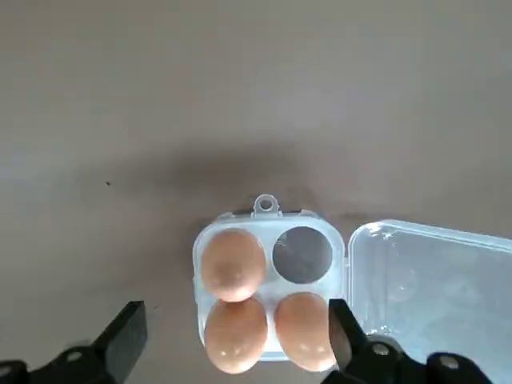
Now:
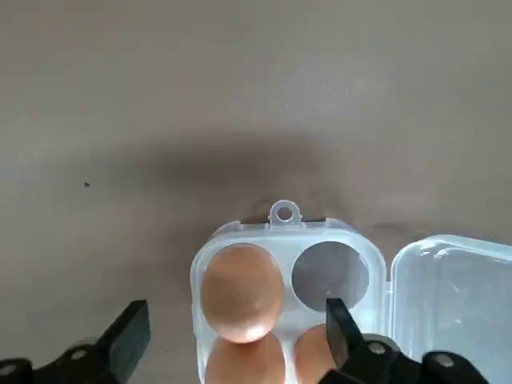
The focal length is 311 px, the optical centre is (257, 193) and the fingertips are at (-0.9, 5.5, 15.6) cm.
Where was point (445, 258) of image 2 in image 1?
[390, 238]
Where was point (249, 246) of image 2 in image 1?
[238, 230]
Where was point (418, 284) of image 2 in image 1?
[370, 259]
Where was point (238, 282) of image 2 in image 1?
[230, 258]
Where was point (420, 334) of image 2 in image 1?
[374, 299]
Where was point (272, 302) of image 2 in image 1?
[256, 271]
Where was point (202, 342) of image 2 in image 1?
[202, 305]
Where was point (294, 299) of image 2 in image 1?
[274, 272]
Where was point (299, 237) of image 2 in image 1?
[277, 223]
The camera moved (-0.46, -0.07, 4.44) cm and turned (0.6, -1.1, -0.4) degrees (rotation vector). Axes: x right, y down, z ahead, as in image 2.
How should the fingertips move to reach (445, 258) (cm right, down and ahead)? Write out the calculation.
In image 1: (390, 238)
Lens distortion: small
Without the rotation = (390, 238) rotated by (-0.6, 1.1, 0.4) degrees = (397, 243)
Shift in x = 397 - 445 = -48 px
Pixels from centre = 397 - 257 = 140 px
Depth = (focal length * move right - pixels from centre * move ahead) / shift = (311 * (-0.46) - 140 * 4.44) / (-48) = (-143.06 - 621.6) / (-48) = -764.66 / (-48) = 15.9 cm
Right of the camera = (x - centre x) * depth / focal length = (445 - 257) * 15.9 / 311 = 9.6 cm
Down from the camera = (y - centre y) * depth / focal length = (258 - 193) * 15.9 / 311 = 3.3 cm
Offset = (right, down, depth) - fingertips = (9.6, 3.3, 15.9) - (-0.9, 5.5, 15.6) = (10.5, -2.2, 0.3) cm
Would closing now pinch that exact spot? no
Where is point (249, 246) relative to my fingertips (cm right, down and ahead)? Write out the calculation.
In image 1: (238, 230)
Lens distortion: small
Without the rotation = (238, 230) rotated by (-0.6, 1.1, 0.4) degrees = (244, 233)
Shift in y = 233 - 246 = -13 px
Pixels from centre = 233 - 193 = 40 px
Depth = (focal length * move down - pixels from centre * move ahead) / shift = (311 * (-0.07) - 40 * 4.44) / (-13) = (-21.77 - 177.6) / (-13) = -199.37 / (-13) = 15.3 cm
Right of the camera = (x - centre x) * depth / focal length = (249 - 257) * 15.3 / 311 = -0.4 cm
Down from the camera = (y - centre y) * depth / focal length = (246 - 193) * 15.3 / 311 = 2.6 cm
Offset = (right, down, depth) - fingertips = (-0.4, 2.6, 15.3) - (-0.9, 5.5, 15.6) = (0.5, -2.9, -0.3) cm
Would closing now pinch that exact spot? no
